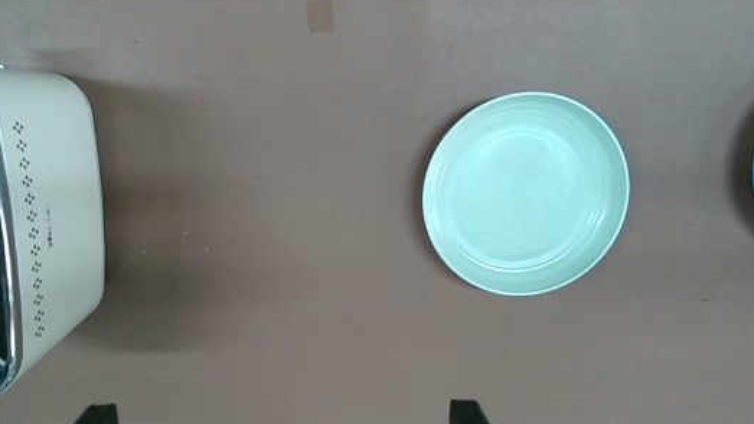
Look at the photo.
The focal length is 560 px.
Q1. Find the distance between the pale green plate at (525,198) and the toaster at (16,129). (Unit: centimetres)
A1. 44.9 centimetres.

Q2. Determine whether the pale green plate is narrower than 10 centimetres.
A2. No.

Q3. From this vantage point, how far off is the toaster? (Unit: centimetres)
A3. 39.9 centimetres.

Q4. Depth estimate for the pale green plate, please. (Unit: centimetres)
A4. 55.0 centimetres.

